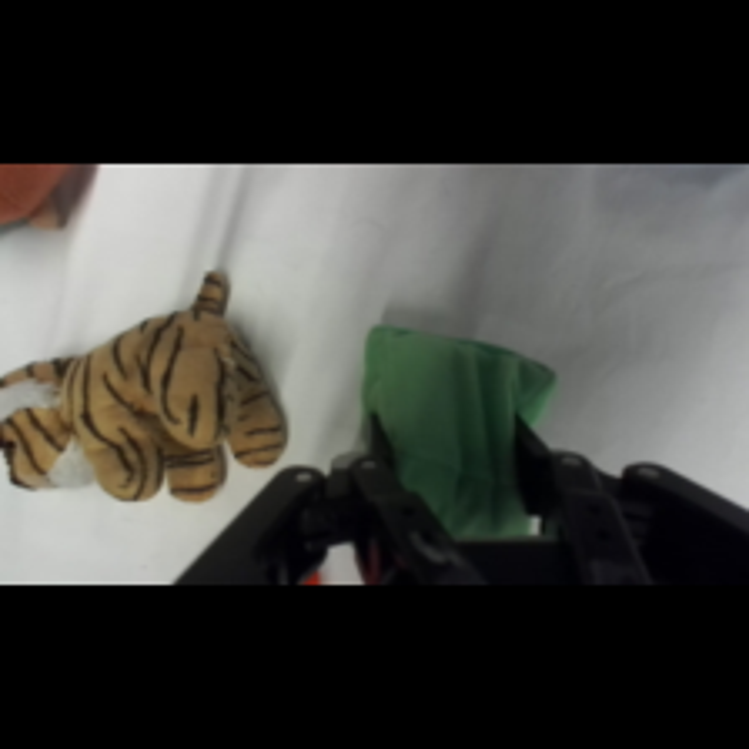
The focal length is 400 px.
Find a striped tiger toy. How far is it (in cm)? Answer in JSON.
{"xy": [165, 396], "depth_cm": 15.6}
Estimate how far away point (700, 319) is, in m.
0.209
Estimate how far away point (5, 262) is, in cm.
22.3
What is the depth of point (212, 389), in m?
0.157
